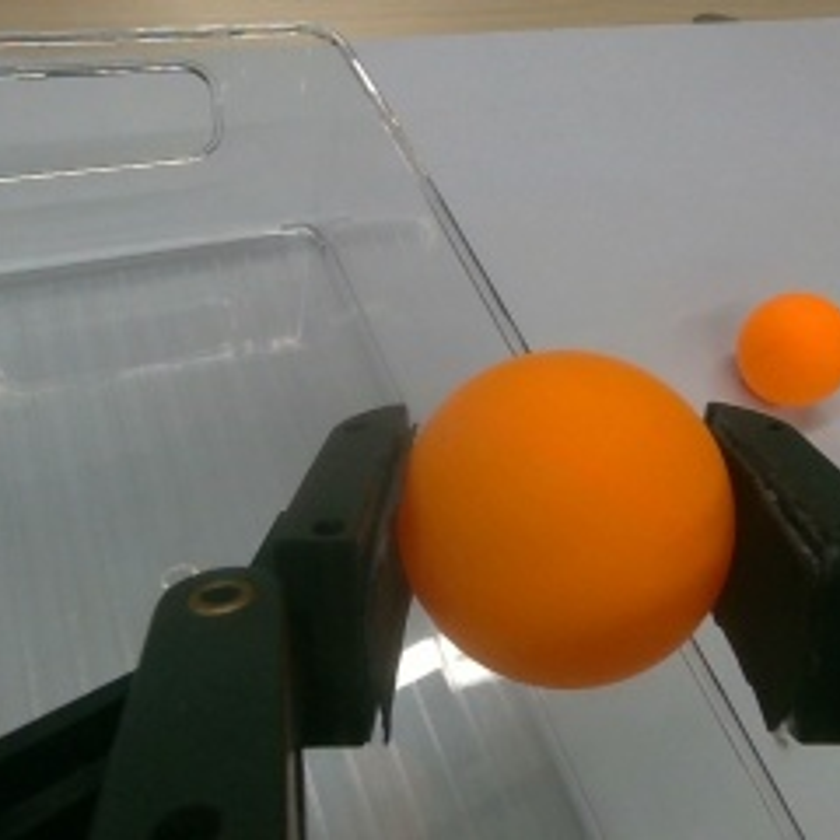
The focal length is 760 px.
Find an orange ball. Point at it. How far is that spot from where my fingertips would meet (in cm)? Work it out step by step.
Where the fingertips would meet: pixel (548, 470), depth ≈ 11.4 cm
Orange ball: pixel (799, 341), depth ≈ 25.5 cm
Ahead = object depth - fingertip depth = 25.5 - 11.4 = 14.1 cm
Right of the fingertips ≈ 9.7 cm
Down from the fingertips ≈ -3.4 cm
Total distance = sqrt(ahead^2 + right^2 + down^2) = sqrt(14.1^2 + 9.7^2 + (-3.4)^2) = 17.4 cm
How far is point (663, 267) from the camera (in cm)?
31.1
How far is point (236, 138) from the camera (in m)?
0.247
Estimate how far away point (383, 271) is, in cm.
26.7
